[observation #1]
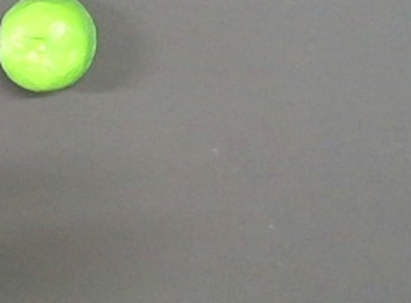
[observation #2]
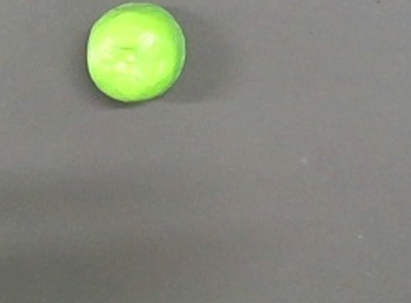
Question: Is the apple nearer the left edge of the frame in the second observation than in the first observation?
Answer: No.

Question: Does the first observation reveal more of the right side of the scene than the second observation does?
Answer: Yes.

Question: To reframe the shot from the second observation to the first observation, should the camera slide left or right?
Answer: Right.

